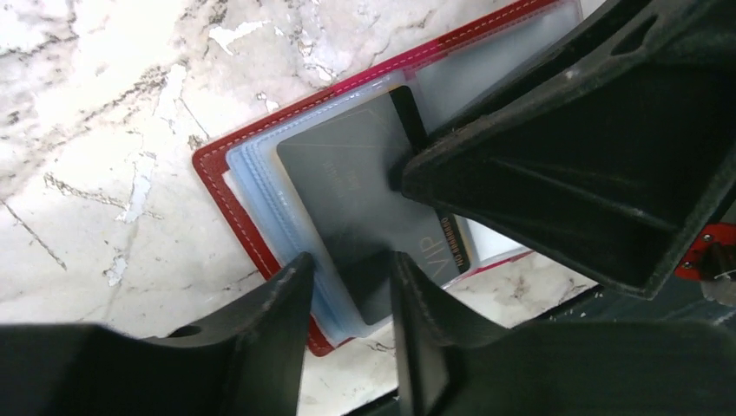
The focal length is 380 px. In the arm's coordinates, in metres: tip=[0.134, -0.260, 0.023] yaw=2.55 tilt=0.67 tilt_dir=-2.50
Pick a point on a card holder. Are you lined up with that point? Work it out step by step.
Card holder: pixel (450, 69)
Going straight down, the gripper lands at: (351, 256)
Error right in the image ≈ 0.043 m
Error up in the image ≈ 0.074 m
Image right, in the arm's axes = (cos(yaw), sin(yaw)) = (cos(2.55), sin(2.55)) = (-0.830, 0.558)
Image up, in the arm's axes = (-sin(yaw), cos(yaw)) = (-0.558, -0.830)
Move = error right · image right + error up · image up = 0.043 · (-0.830, 0.558) + 0.074 · (-0.558, -0.830) = (-0.077, -0.037) m
Target = tip + move = (0.134, -0.260) + (-0.077, -0.037) = (0.057, -0.297) m
Length of the move = √((-0.077)² + (-0.037)²) = 0.085 m
Lined up (within 0.02 m)? 0.085 ≥ 0.02, so no
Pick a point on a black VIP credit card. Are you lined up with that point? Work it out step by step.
Black VIP credit card: pixel (341, 158)
Going straight down, the gripper lands at: (351, 256)
Error right in the image ≈ -0.003 m
Error up in the image ≈ 0.040 m
Image right, in the arm's axes = (cos(yaw), sin(yaw)) = (cos(2.55), sin(2.55)) = (-0.830, 0.558)
Image up, in the arm's axes = (-sin(yaw), cos(yaw)) = (-0.558, -0.830)
Move = error right · image right + error up · image up = -0.003 · (-0.830, 0.558) + 0.040 · (-0.558, -0.830) = (-0.020, -0.035) m
Target = tip + move = (0.134, -0.260) + (-0.020, -0.035) = (0.114, -0.295) m
Length of the move = √((-0.020)² + (-0.035)²) = 0.040 m
Lined up (within 0.02 m)? 0.040 ≥ 0.02, so no
